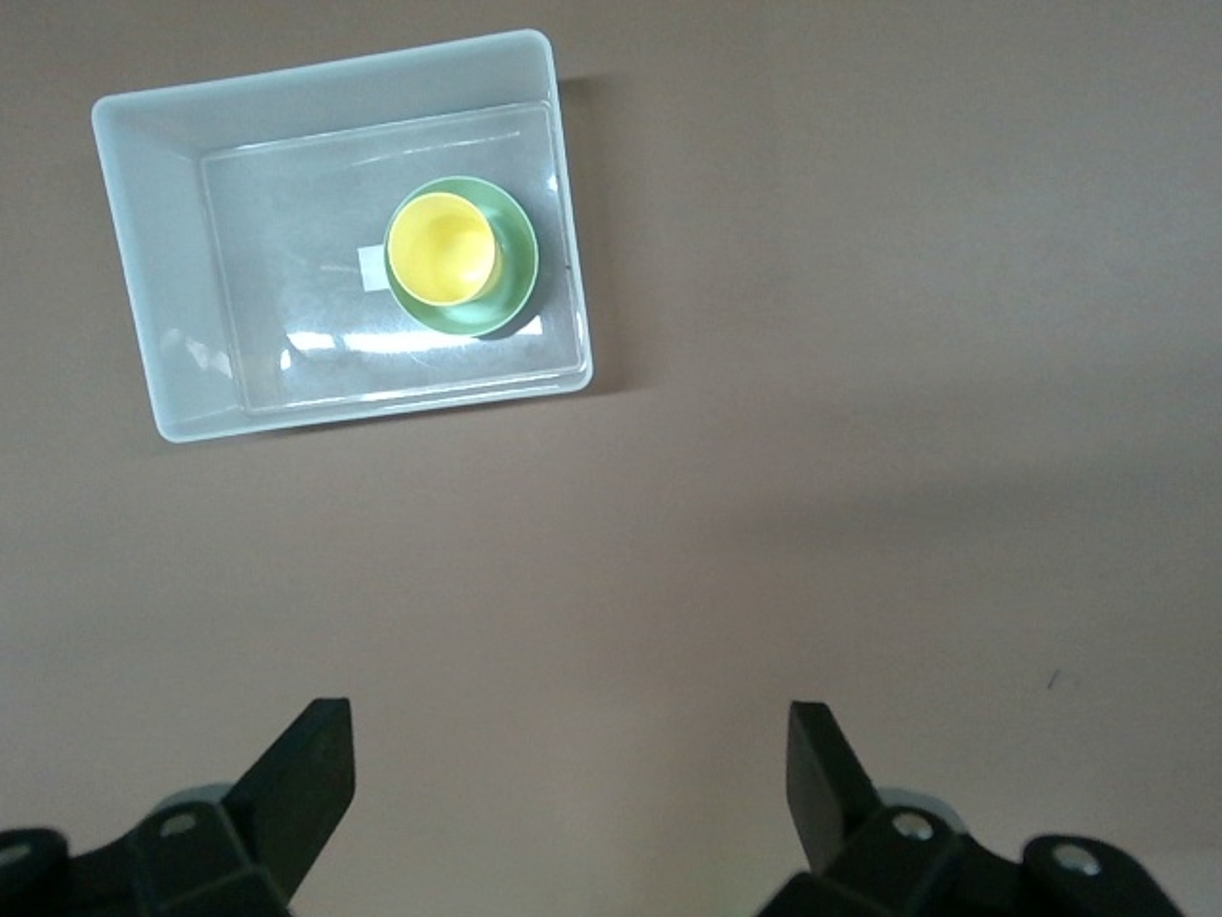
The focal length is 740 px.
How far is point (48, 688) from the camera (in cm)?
66.8
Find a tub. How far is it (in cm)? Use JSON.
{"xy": [163, 285], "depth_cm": 55.7}
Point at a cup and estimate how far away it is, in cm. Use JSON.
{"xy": [442, 247], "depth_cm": 52.9}
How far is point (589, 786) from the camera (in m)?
0.662
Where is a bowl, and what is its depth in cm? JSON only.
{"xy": [506, 274], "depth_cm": 54.3}
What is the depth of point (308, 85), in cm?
50.9
